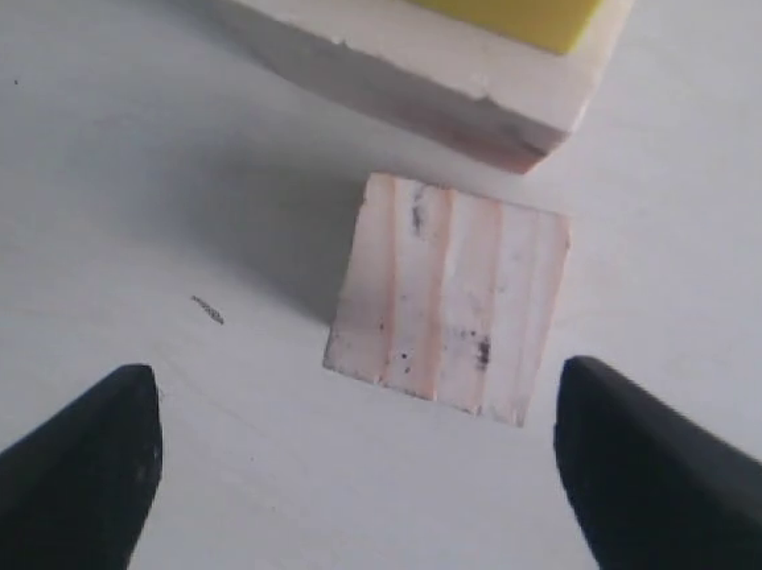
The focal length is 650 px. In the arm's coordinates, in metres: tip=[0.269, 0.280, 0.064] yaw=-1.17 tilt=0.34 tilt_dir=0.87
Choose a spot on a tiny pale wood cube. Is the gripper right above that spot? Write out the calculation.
Tiny pale wood cube: pixel (450, 285)
Where the gripper would land: (378, 361)
Gap right in the picture ≈ 0.017 m
Gap up in the picture ≈ 0.019 m
Picture right, in the arm's axes = (cos(yaw), sin(yaw)) = (cos(-1.17), sin(-1.17)) = (0.390, -0.921)
Picture up, in the arm's axes = (-sin(yaw), cos(yaw)) = (0.921, 0.390)
Move = gap right × picture right + gap up × picture up = 0.017 × (0.390, -0.921) + 0.019 × (0.921, 0.390) = (0.024, -0.008) m
New position = tip + move = (0.269, 0.280) + (0.024, -0.008) = (0.293, 0.272) m
Distance to move = √(0.024² + (-0.008)²) = 0.025 m
Lined up (within 0.02 m)? 0.025 ≥ 0.02, so no
